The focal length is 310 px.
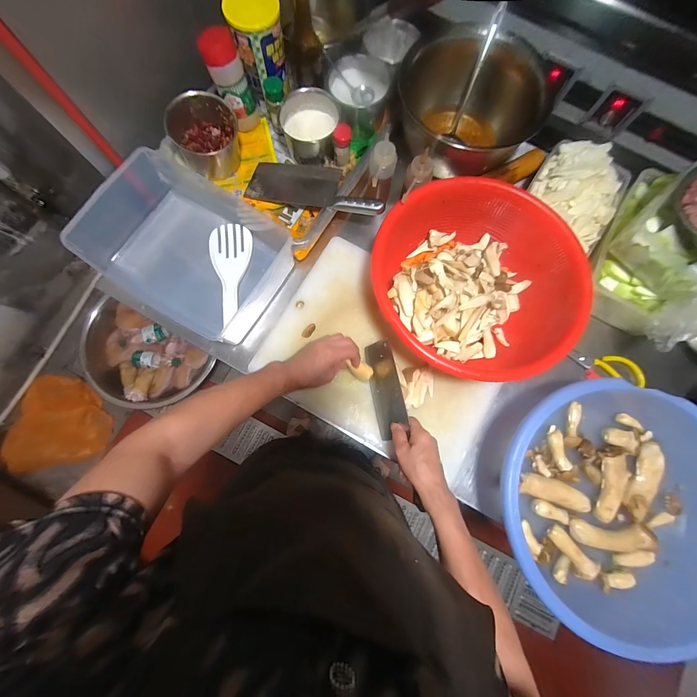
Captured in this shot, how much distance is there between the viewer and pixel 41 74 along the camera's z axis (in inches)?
18.80

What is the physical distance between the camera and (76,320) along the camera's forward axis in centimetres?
129.9

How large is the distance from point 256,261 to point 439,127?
48.0 cm

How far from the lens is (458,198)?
1.902 ft

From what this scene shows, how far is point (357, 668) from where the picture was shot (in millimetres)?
174

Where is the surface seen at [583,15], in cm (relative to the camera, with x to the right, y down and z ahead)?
(56.9, -80.8, 75.9)

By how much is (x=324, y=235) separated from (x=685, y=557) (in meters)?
0.837

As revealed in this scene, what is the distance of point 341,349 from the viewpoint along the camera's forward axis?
0.511m

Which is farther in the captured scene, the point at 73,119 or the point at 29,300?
the point at 29,300

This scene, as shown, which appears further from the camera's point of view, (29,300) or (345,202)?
(29,300)

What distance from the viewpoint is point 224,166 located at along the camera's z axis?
65.2 cm

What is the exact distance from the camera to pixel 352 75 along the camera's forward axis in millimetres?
630

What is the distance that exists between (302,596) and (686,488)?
663 millimetres

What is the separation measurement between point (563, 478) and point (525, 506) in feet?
0.267

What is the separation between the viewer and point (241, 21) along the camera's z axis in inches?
21.02

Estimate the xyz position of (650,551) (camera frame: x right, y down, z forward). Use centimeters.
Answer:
(48.6, 32.7, 50.2)

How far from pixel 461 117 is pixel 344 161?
0.263 m

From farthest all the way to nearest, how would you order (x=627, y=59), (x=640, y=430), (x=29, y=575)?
1. (x=627, y=59)
2. (x=640, y=430)
3. (x=29, y=575)

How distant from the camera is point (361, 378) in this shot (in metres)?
0.573

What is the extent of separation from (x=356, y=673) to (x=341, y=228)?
668 mm

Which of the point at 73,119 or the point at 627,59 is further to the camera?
the point at 627,59

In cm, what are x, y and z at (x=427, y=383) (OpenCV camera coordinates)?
(14.9, 6.7, 59.1)

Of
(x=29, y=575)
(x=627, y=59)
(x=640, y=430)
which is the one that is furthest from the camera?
(x=627, y=59)
